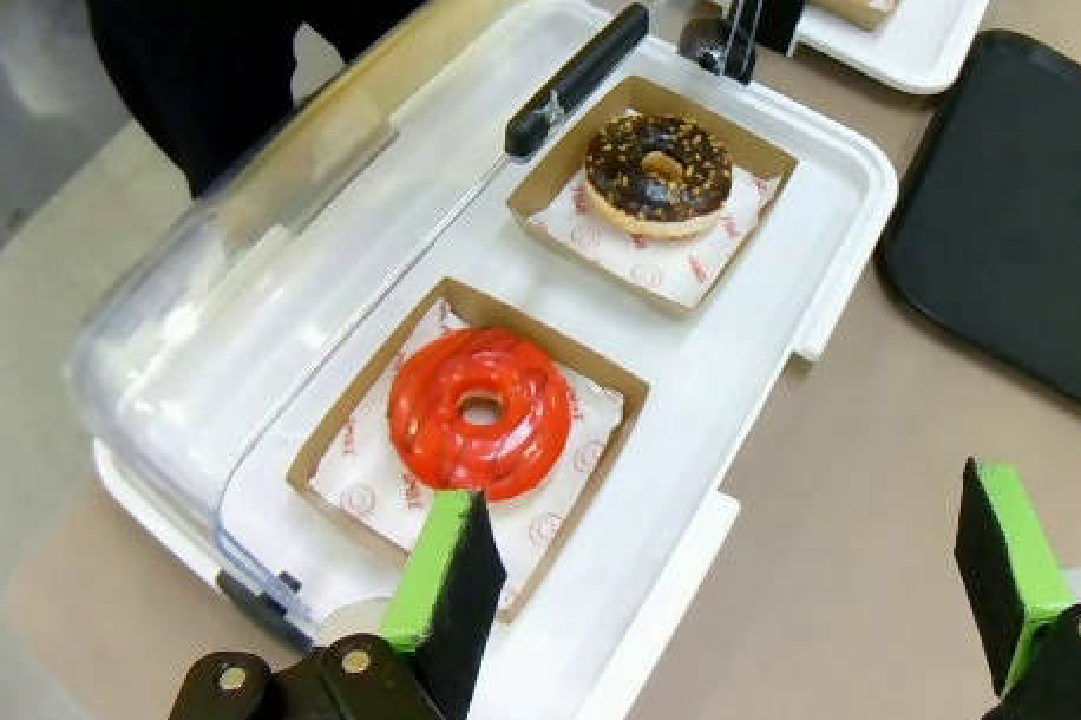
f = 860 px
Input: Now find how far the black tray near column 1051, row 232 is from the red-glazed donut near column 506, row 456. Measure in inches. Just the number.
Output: 16.8
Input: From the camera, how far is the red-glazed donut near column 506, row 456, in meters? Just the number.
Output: 0.393
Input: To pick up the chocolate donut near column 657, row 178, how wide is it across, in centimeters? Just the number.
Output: 8.9
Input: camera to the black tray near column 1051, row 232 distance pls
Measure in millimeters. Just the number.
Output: 590
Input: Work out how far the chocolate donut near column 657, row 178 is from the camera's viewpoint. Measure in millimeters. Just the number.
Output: 521
